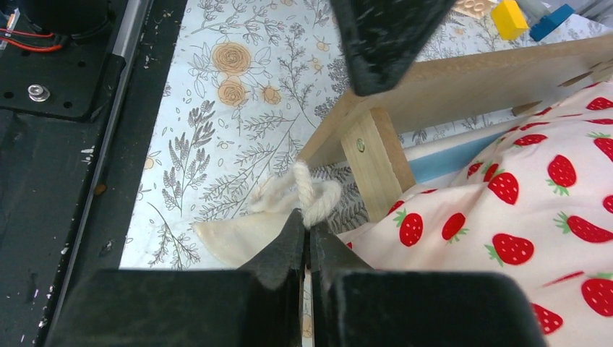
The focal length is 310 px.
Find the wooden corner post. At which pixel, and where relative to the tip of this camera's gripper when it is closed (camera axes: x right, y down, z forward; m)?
(375, 170), offset (0.044, -0.023, 0.055)

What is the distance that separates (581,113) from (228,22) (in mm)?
322

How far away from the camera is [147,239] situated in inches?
9.82

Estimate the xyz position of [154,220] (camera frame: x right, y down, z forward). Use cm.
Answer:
(-12.7, 3.6, 25.5)

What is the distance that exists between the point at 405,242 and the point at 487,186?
0.05 metres

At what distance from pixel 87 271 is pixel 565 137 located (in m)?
0.34

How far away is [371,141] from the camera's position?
202 millimetres

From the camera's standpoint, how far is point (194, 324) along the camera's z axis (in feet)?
0.10

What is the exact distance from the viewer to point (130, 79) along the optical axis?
0.30 m

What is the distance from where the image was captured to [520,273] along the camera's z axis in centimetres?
13.6

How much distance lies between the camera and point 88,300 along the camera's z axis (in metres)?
0.03

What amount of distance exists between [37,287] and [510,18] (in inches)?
23.98

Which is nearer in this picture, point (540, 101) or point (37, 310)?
point (37, 310)

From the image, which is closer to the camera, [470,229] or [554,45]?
[470,229]

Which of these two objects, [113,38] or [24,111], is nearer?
[24,111]

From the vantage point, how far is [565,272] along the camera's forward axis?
13.9cm

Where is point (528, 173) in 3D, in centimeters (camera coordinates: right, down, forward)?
(11.3, -0.2, 15.9)

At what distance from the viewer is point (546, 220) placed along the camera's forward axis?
14.6cm
